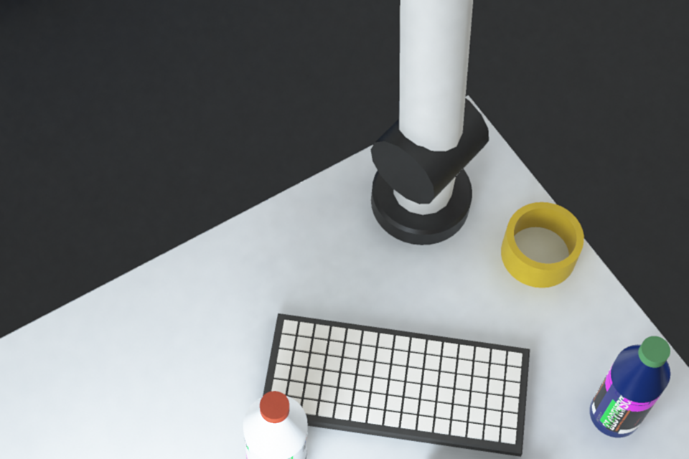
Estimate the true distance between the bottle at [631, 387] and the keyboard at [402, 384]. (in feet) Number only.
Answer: 0.9
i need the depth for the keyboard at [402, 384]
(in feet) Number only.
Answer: 4.7
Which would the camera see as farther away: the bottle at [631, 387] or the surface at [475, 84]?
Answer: surface at [475, 84]
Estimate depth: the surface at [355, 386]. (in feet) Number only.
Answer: 4.7
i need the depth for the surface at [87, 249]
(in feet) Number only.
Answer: 7.4
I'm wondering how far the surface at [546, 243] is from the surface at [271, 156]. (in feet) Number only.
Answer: 3.0
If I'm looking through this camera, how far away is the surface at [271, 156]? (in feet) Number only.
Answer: 7.8
